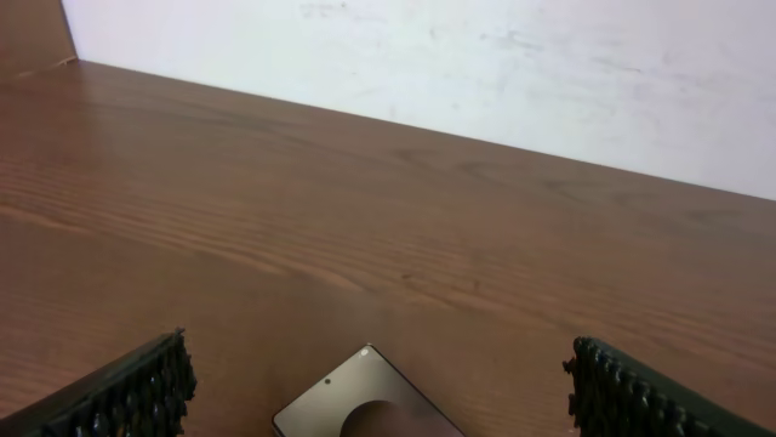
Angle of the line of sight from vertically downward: 54 deg
